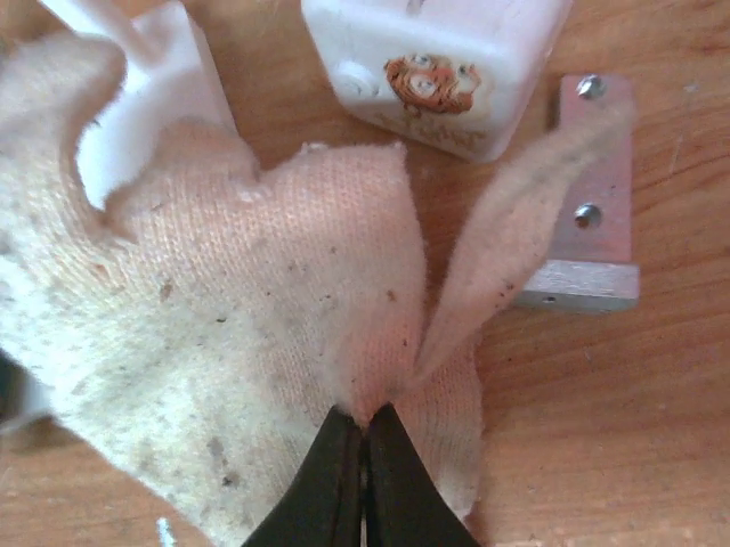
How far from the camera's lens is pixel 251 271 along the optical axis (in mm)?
84

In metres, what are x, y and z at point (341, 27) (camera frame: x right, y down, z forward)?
(-0.005, -0.056, 0.102)

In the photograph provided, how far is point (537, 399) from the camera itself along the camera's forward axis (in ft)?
0.42

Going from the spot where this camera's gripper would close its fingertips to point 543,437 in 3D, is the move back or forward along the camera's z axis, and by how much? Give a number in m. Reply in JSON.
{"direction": "forward", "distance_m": 0.031}

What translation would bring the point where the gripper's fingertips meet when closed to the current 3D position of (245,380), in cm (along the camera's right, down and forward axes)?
(-2.6, -0.9, 0.2)

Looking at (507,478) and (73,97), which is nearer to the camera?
(73,97)

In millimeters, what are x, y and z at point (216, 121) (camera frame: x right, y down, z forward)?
(-48, -49, 145)

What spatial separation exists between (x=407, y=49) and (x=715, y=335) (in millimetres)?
115

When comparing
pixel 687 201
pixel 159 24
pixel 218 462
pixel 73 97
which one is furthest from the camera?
pixel 159 24

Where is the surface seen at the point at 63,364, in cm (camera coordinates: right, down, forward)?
(-6.2, 1.9, 9.2)

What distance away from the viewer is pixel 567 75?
134mm

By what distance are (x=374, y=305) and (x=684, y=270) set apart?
9.9 cm

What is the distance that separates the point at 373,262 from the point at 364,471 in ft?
0.12

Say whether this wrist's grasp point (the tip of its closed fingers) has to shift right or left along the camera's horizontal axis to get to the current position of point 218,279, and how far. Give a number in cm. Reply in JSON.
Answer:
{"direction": "left", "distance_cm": 2.8}

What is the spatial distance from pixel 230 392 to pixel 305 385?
0.74 inches

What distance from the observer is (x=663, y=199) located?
131 millimetres

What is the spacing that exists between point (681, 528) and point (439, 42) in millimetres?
138

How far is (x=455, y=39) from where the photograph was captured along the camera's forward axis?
9.2 cm

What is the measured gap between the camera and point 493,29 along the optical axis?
3.53 inches

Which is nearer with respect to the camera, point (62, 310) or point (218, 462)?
point (62, 310)

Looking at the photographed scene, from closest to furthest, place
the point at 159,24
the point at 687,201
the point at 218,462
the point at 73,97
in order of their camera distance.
the point at 73,97
the point at 218,462
the point at 687,201
the point at 159,24

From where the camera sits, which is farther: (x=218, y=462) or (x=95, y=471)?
(x=95, y=471)

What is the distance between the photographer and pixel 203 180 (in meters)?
0.08

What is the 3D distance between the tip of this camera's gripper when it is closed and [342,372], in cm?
1.7

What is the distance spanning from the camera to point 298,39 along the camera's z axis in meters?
0.16

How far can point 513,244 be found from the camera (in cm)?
9.2

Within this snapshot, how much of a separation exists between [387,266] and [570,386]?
0.08 meters
